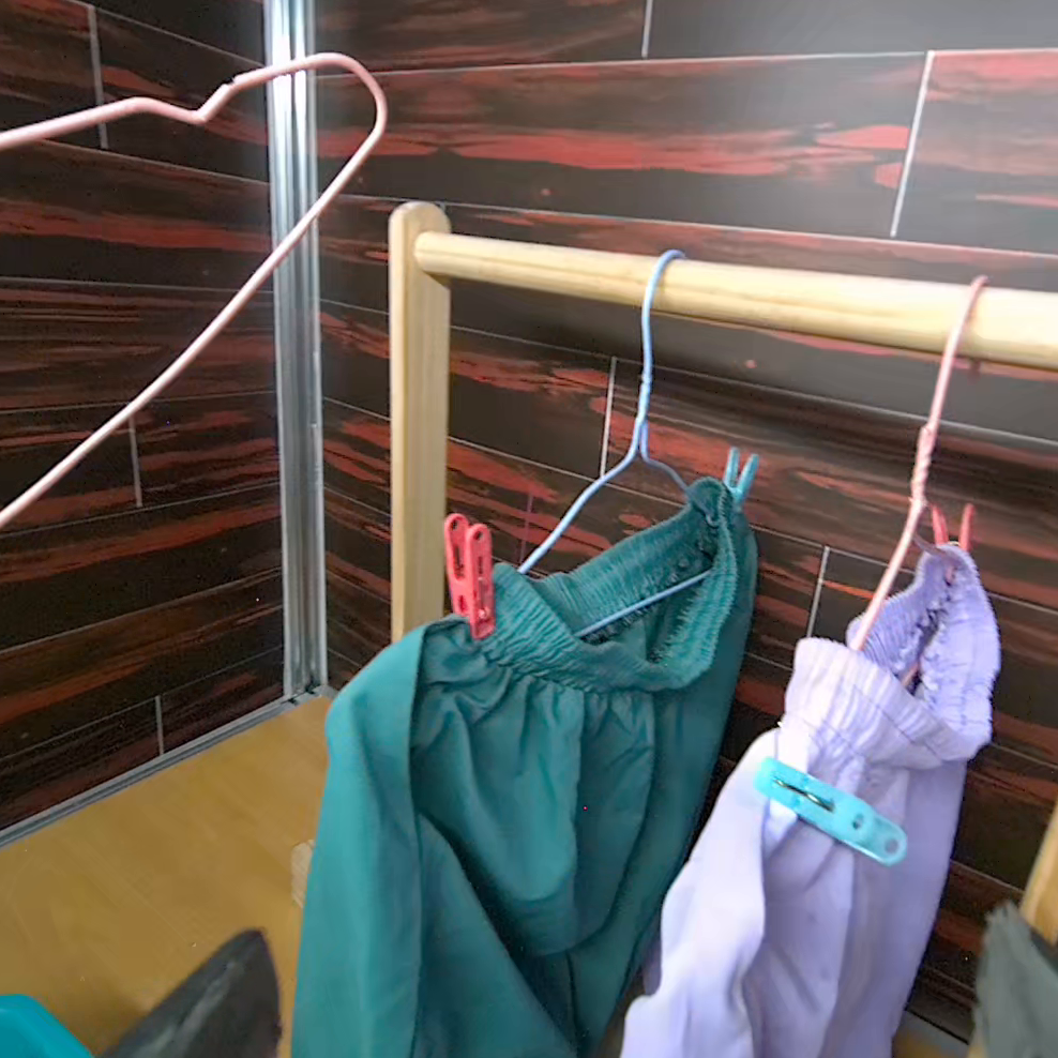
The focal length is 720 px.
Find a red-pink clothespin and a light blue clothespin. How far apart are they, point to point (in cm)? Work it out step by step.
Red-pink clothespin: at (466, 541), depth: about 33.0 cm
Light blue clothespin: at (830, 809), depth: about 23.8 cm
Gap in the image plane: about 16.2 cm
Depth gap = 33.0 - 23.8 = 9.2 cm
Total distance = sqrt(gap in the image plane^2 + depth gap^2) = sqrt(16.2^2 + 9.2^2) = 18.6 cm
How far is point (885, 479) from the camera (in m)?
0.569
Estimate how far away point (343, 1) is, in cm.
75.8
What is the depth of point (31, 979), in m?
0.588
